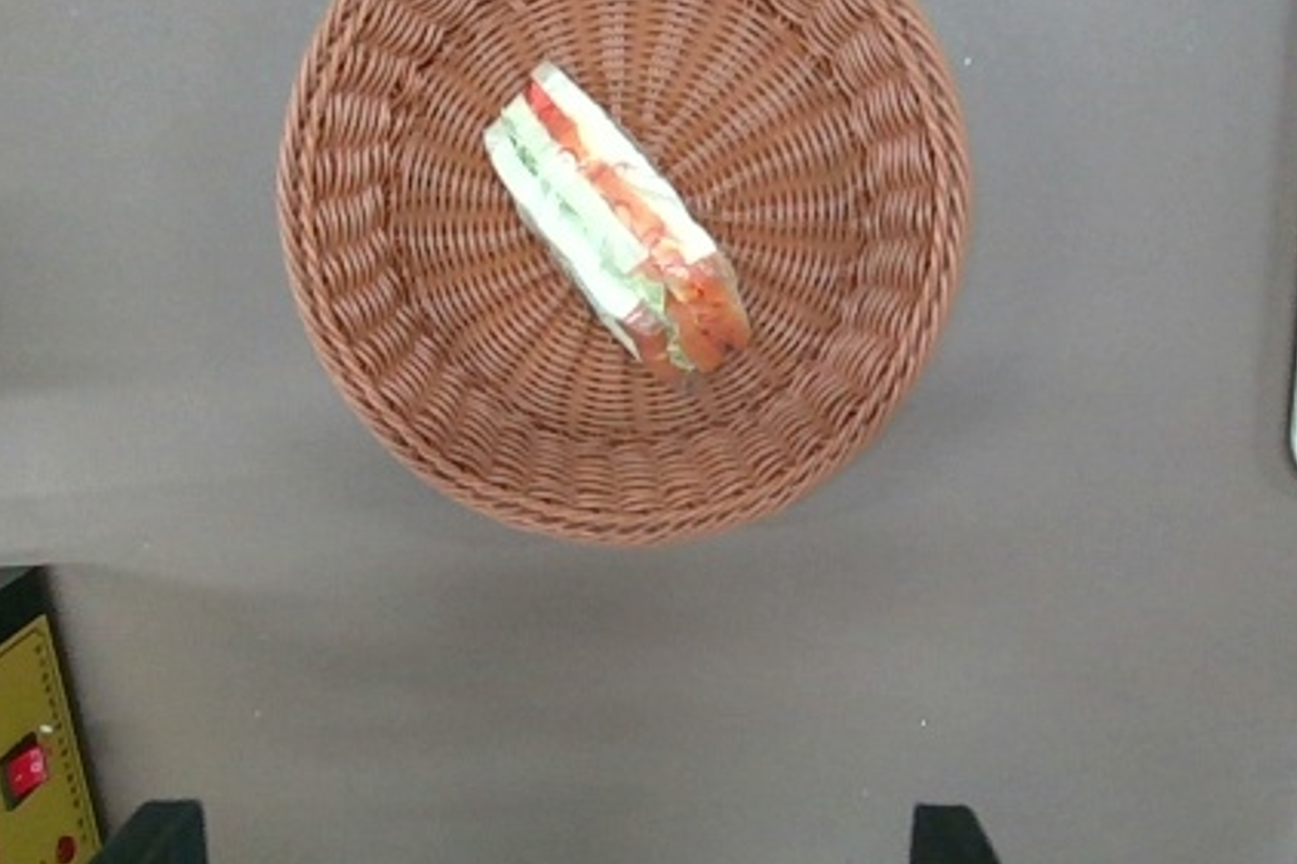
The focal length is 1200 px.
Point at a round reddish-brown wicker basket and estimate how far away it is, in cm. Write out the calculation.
Location: (404, 345)
Edges: (278, 192), (969, 192)
Size in the image = 969 - 278 = 691 px
True size ≈ 29.2 cm
Distance = focal length × true size / size in the image = 1200 × 29.2 / 691 = 50.7 cm
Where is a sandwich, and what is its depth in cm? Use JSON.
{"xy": [616, 225], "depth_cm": 45.3}
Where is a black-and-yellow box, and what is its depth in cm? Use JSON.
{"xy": [10, 767], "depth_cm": 56.3}
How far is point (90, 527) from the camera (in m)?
0.61
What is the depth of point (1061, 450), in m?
0.58
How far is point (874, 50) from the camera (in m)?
0.50
